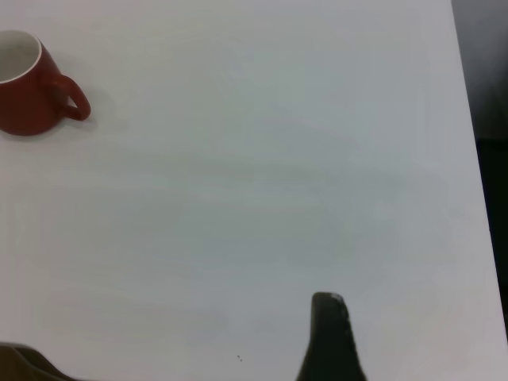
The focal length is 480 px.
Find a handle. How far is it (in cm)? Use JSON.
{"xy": [78, 113], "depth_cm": 55.1}
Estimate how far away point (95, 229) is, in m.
0.50
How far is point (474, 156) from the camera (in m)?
0.55
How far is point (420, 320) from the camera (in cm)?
45.9
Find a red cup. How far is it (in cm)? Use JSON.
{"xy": [36, 93], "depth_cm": 50.3}
